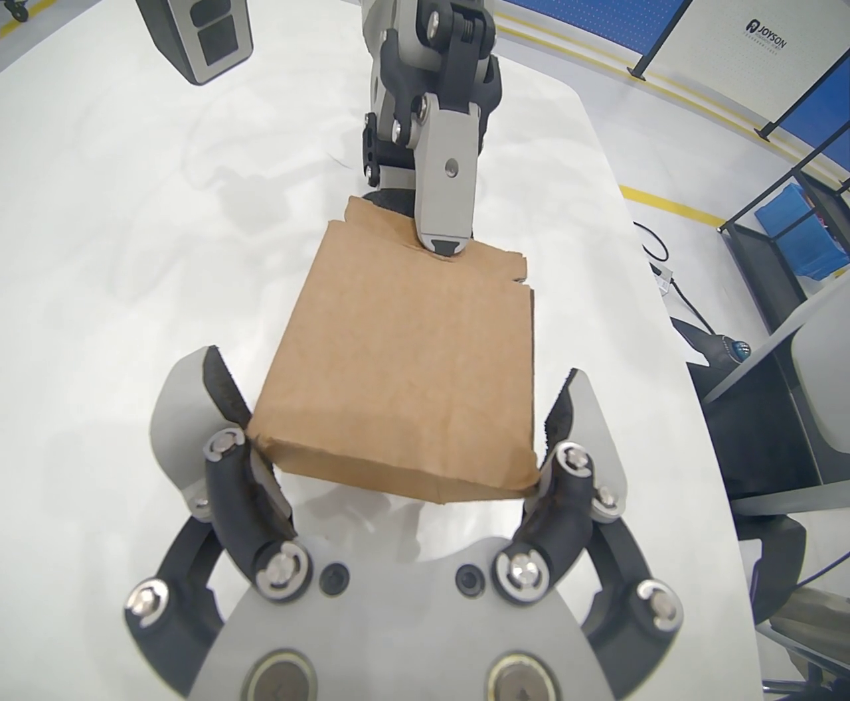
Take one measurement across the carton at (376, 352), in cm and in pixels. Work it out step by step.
Physical span: about 8.0 cm
Endpoints: (288, 322), (532, 406)
Span in pixels = sqrt((532 - 288)^2 + (406 - 322)^2) = 258 px
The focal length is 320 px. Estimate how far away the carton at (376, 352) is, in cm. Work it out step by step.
Distance = focal length * physical span / span in pixels = 320 * 8.0 / 258 = 9.9 cm
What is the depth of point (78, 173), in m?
0.18
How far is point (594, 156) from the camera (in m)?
0.37
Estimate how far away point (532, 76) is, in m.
0.43
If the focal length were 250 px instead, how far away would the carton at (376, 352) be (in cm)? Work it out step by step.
Distance = focal length * physical span / span in pixels = 250 * 8.0 / 258 = 7.8 cm
